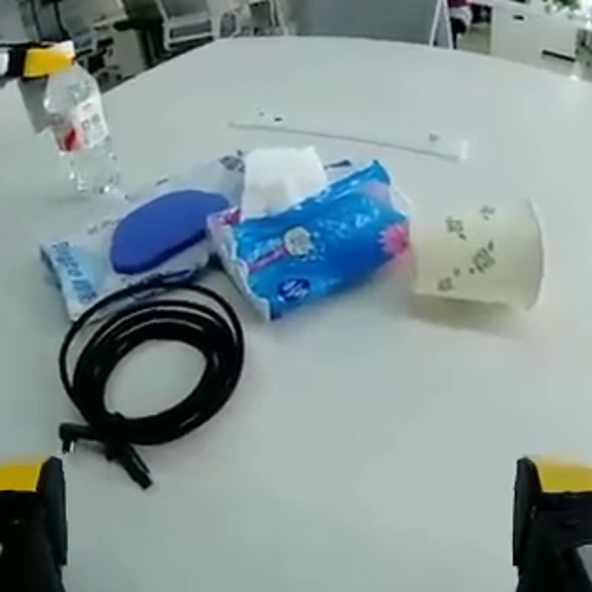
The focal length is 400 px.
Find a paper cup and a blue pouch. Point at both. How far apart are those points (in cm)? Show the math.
Paper cup: pixel (476, 255), depth ≈ 21.8 cm
Blue pouch: pixel (291, 259), depth ≈ 26.6 cm
Offset in the image plane ≈ 10.9 cm
Depth offset = 26.6 - 21.8 = 4.8 cm
Distance = √(offset in the image plane² + depth offset²) = √(10.9² + 4.8²) = 11.9 cm
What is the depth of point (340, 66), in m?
0.674
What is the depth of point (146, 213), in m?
0.348
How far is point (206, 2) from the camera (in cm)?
238.0
